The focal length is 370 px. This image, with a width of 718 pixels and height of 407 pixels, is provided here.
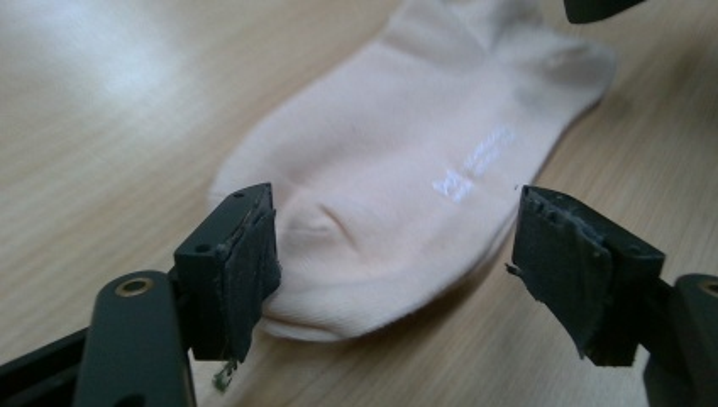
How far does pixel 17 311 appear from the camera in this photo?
0.10m

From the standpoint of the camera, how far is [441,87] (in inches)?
6.35

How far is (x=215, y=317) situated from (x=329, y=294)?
3.3 cm

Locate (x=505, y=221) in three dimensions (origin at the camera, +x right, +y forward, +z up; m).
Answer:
(0.050, 0.125, -0.006)

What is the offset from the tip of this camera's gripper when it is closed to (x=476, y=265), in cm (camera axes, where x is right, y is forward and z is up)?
(2.9, 0.6, -1.3)

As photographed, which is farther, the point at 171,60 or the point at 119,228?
the point at 171,60

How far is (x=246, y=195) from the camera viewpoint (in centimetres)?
8.7

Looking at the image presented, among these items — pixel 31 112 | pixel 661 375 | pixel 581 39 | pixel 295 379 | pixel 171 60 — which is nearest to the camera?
pixel 661 375

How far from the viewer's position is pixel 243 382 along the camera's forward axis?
97 millimetres

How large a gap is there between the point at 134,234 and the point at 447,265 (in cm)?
10.0

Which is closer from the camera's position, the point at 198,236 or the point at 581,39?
the point at 198,236

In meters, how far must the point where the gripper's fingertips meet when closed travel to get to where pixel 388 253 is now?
0.01

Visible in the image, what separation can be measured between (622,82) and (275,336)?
194mm

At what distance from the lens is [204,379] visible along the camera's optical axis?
0.10m

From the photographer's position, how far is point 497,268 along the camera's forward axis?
12.0cm

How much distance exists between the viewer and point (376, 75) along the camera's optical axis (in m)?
0.16

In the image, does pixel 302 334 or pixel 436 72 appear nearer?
pixel 302 334

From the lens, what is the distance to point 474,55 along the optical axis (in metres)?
0.17

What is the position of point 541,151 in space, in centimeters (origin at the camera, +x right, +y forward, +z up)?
(7.3, 14.7, 2.1)

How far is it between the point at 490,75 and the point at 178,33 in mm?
146

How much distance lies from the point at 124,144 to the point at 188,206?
0.125ft

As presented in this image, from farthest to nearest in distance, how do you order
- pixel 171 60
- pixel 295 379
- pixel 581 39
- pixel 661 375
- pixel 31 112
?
1. pixel 581 39
2. pixel 171 60
3. pixel 31 112
4. pixel 295 379
5. pixel 661 375

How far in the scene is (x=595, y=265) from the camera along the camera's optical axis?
0.219 ft

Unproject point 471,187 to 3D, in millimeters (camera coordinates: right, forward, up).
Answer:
(41, 135, 6)

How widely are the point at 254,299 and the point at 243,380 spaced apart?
33mm

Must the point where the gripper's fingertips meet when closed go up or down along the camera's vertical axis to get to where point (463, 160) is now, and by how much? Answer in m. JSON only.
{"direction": "up", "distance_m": 0.024}

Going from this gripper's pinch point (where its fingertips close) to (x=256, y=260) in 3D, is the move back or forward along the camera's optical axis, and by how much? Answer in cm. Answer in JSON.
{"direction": "back", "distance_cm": 3.3}
